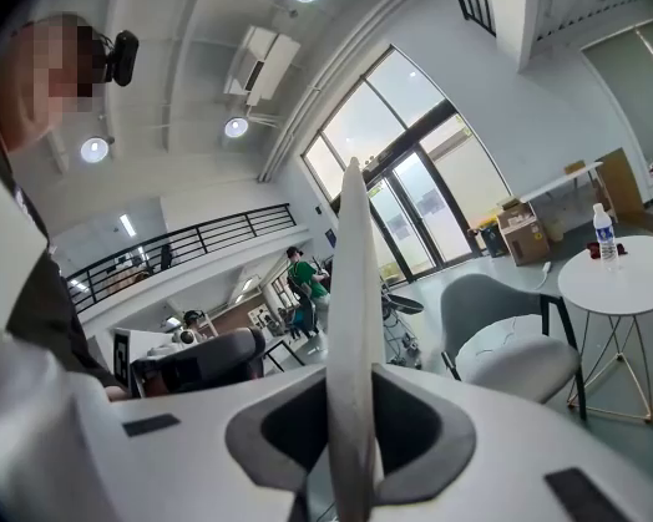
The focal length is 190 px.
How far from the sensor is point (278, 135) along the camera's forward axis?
4.420 meters

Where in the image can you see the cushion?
[519, 363]

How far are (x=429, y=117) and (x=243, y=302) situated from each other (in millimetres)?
8541

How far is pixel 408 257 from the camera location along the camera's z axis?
3.741 m

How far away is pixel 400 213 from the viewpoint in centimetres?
354.0

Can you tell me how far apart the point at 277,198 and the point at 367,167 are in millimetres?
2806

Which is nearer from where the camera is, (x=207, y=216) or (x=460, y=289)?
(x=460, y=289)

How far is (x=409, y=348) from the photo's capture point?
1.588 m

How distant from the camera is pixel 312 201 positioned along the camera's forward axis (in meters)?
4.651

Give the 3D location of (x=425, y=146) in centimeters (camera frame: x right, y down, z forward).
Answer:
(170.2, -209.0, 281.0)

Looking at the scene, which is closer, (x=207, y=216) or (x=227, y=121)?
(x=227, y=121)

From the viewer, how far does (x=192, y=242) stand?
3833 millimetres

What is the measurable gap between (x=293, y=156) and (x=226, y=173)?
1863mm

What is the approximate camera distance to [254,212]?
4.813 meters

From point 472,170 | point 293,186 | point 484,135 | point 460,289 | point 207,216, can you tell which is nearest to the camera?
point 460,289

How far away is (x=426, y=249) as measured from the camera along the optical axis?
3.364 meters

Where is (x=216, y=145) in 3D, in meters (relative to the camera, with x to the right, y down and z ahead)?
(-2.925, -3.007, 4.260)

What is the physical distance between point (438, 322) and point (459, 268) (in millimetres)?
1648
